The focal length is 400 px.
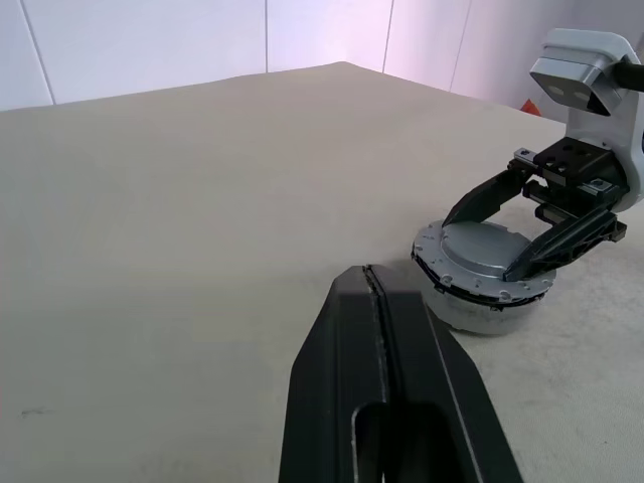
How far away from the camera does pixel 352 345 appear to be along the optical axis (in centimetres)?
6.4

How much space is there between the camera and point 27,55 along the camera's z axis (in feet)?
1.80

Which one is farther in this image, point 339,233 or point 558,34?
point 339,233

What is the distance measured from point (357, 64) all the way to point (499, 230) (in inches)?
30.25

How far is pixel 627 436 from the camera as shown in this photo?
21.3 centimetres

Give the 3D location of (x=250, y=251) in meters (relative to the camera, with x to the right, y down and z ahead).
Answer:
(-0.063, 0.006, 0.325)

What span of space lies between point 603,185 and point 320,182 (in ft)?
0.86

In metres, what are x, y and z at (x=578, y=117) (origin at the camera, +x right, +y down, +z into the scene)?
(0.159, -0.081, 0.252)

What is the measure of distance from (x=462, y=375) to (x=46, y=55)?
72.0 centimetres

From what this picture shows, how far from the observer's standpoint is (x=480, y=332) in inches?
10.24

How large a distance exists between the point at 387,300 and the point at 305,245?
0.27m

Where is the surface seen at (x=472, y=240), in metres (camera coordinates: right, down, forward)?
(0.098, -0.002, 0.270)

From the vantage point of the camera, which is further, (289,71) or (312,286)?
(289,71)

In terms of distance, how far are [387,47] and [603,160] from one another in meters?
0.84

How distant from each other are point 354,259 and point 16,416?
0.23 metres

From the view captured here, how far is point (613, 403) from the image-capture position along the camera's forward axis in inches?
9.04

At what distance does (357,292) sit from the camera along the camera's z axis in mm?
76

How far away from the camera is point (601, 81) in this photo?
0.673 feet

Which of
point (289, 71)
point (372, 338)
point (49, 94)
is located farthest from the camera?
point (289, 71)

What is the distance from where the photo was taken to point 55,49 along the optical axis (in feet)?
1.85

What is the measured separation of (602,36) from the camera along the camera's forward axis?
204 millimetres

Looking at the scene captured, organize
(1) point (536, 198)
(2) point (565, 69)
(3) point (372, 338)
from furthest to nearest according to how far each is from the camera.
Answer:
(1) point (536, 198) → (2) point (565, 69) → (3) point (372, 338)

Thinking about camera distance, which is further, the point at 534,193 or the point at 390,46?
the point at 390,46
